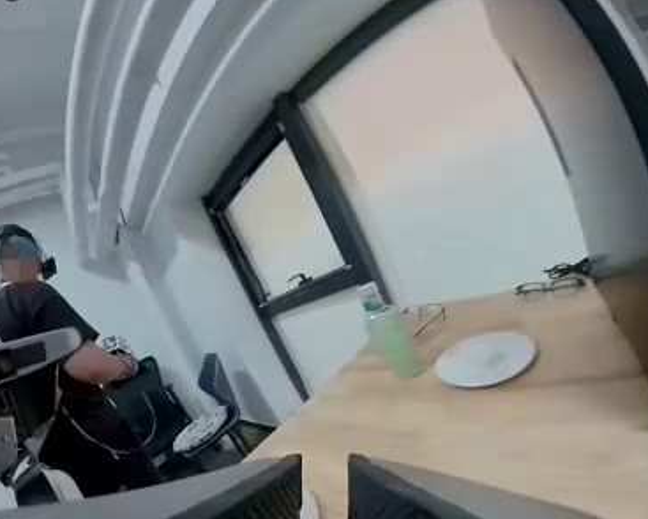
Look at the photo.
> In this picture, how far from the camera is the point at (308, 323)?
154cm
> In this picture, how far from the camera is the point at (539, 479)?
13cm
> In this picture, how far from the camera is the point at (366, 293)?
51cm
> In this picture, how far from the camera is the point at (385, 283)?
119cm
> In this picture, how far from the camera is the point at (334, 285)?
131cm
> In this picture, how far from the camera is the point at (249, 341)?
166cm
